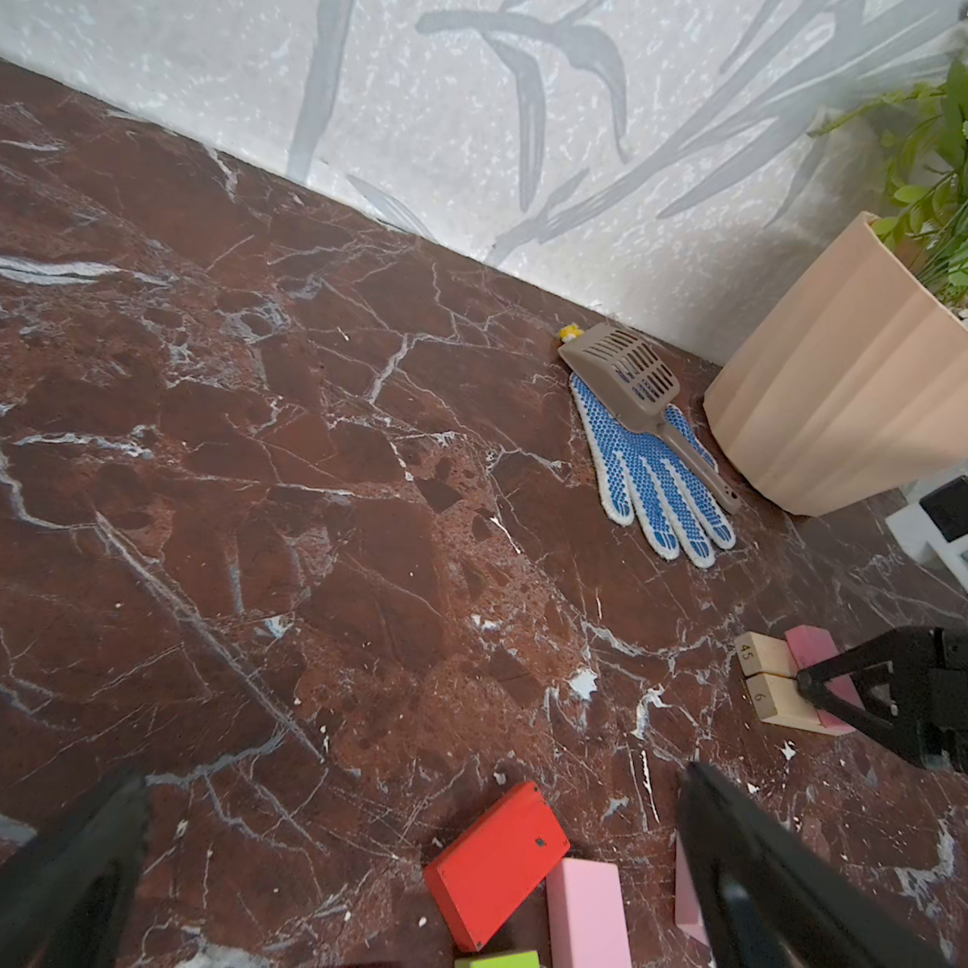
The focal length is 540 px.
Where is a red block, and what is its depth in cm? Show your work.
Location: (494, 865)
Endpoints: (444, 917), (553, 814)
Apparent size = sqrt((553 - 444)^2 + (917 - 814)^2) = 150 px
Real size ≈ 6.1 cm
Depth = focal length * real size / apparent size = 540 * 6.1 / 150 = 22.0 cm
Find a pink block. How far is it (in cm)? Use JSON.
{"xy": [586, 912], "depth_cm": 22.4}
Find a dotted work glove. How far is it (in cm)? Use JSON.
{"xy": [651, 489], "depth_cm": 42.2}
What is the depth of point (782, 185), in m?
0.52
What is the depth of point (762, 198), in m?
0.53
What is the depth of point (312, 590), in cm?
26.5
